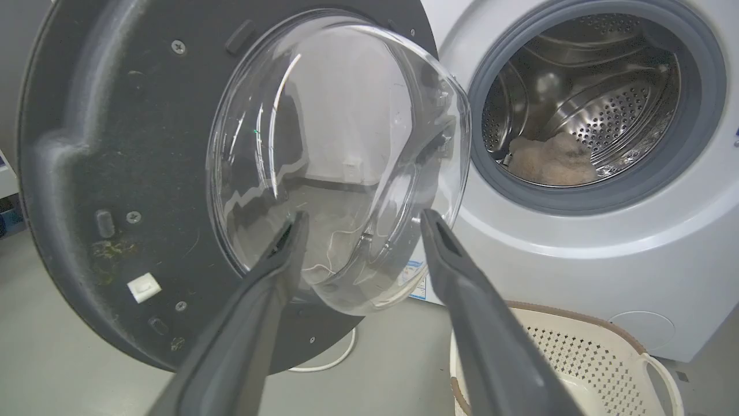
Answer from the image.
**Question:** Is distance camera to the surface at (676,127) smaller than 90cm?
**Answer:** yes

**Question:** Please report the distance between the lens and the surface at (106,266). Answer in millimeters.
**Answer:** about 167mm

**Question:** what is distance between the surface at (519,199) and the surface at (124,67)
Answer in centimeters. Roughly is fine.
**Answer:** about 56cm

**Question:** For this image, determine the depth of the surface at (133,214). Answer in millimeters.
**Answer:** about 172mm

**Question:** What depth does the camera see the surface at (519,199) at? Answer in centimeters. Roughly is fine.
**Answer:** about 52cm

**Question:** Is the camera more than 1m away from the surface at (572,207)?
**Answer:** no

